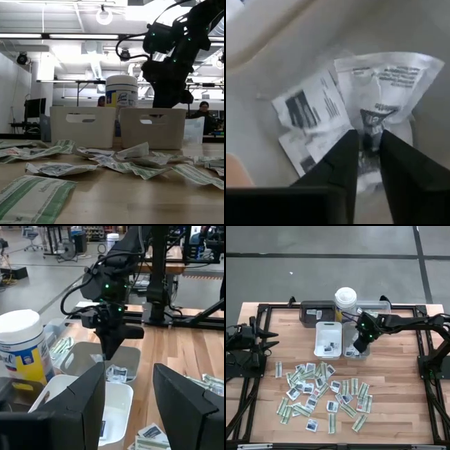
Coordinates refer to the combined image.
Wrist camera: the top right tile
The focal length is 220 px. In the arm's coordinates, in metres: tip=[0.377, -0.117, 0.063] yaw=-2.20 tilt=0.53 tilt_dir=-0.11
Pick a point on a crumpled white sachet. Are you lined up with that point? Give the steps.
Crumpled white sachet: pixel (383, 85)
Where the gripper would land: (372, 136)
Offset right in the image ≈ 0.006 m
Offset up in the image ≈ 0.026 m
Image right, in the arm's axes = (cos(yaw), sin(yaw)) = (cos(-2.20), sin(-2.20)) = (-0.589, -0.808)
Image up, in the arm's axes = (-sin(yaw), cos(yaw)) = (0.808, -0.589)
Move = offset right × image right + offset up × image up = 0.006 × (-0.589, -0.808) + 0.026 × (0.808, -0.589) = (0.017, -0.020) m
Target = tip + move = (0.377, -0.117) + (0.017, -0.020) = (0.394, -0.137) m
Distance to move = √(0.017² + (-0.020)²) = 0.026 m
Lined up (within 0.02 m)? 0.026 ≥ 0.02, so no
